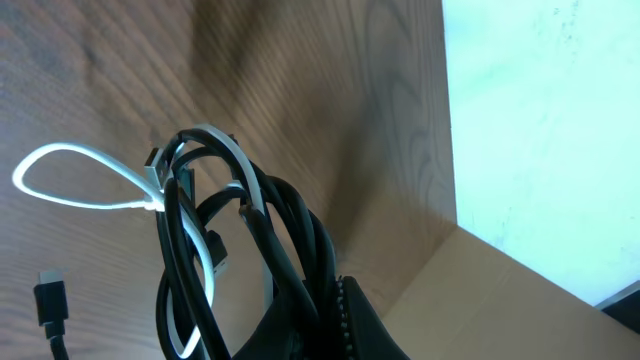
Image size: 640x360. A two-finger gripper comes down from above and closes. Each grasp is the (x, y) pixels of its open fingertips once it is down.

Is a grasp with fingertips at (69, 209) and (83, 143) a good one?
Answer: No

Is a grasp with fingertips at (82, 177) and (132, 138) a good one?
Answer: Yes

